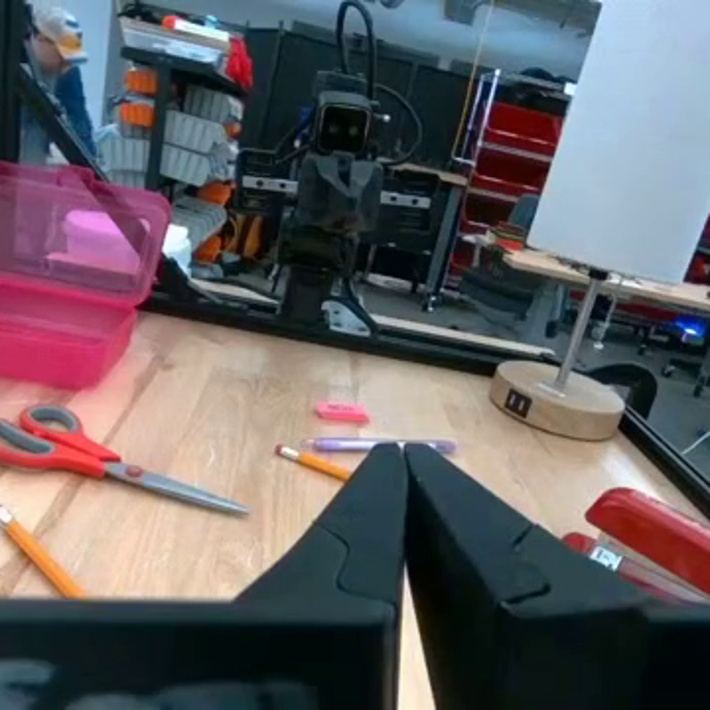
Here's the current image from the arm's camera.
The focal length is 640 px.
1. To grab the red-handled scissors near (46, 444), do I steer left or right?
left
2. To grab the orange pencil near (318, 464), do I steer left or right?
left
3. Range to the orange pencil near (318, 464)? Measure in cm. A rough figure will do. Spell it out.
forty-eight centimetres
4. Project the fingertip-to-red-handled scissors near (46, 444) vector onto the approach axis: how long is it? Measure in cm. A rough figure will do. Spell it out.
twenty-seven centimetres
